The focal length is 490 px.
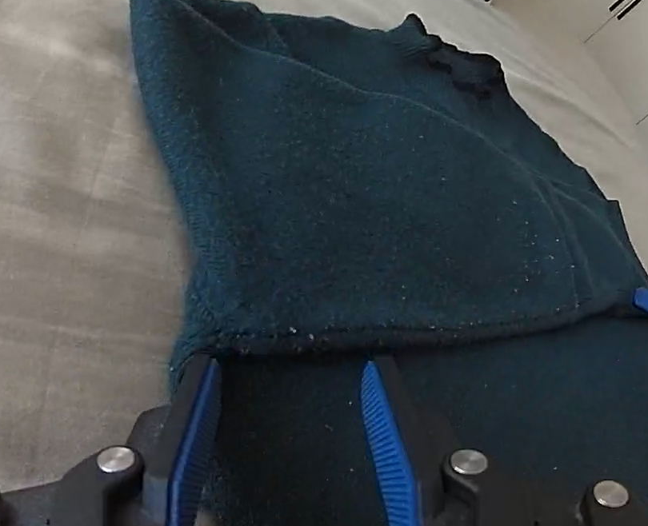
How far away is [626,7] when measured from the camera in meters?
1.68

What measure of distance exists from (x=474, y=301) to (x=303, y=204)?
9.0cm

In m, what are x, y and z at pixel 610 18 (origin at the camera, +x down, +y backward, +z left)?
(-1.071, -1.748, -1.322)

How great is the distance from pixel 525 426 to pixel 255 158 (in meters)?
0.16

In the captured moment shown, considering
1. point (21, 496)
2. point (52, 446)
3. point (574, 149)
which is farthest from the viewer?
point (574, 149)

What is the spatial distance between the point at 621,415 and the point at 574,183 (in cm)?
22.5

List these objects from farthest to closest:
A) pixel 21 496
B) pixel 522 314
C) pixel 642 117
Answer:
pixel 642 117
pixel 522 314
pixel 21 496

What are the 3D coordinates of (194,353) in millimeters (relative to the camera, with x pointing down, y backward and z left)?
(24, -123, 33)

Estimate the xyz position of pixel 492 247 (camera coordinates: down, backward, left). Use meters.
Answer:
(-0.007, -0.234, -0.083)

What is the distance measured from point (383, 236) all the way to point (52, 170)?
4.71 inches

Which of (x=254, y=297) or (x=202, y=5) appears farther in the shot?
(x=202, y=5)

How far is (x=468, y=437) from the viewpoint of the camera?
0.17 m

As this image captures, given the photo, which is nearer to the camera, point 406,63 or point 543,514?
point 543,514

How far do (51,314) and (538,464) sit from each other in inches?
7.99

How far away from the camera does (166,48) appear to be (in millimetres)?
156

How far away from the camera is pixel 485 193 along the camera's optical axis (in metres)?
0.25

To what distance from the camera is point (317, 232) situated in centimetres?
16.6

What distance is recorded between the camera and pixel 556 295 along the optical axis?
0.26m

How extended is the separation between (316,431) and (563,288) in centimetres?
19.8

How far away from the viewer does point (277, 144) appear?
175 mm

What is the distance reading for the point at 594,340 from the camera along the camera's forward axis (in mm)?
284

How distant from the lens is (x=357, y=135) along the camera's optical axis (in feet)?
0.68

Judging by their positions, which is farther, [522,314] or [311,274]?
[522,314]
